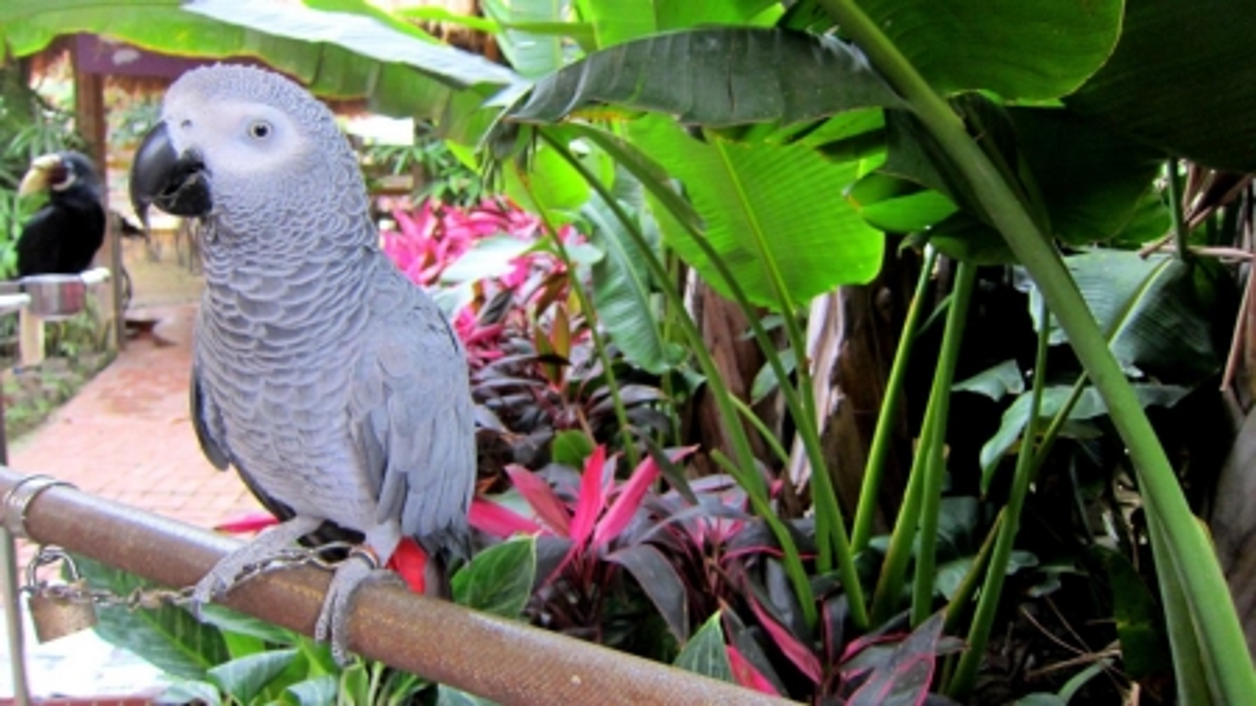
How far is the gray parrot at [311, 333] to the metal chain at [166, 592]?
15.4cm
Is the surface at [1173, 299] more in the foreground than the gray parrot at [311, 333]? (yes/no)
no
Estimate how far from the lens the metal chain at [166, 592] is.
61.0cm
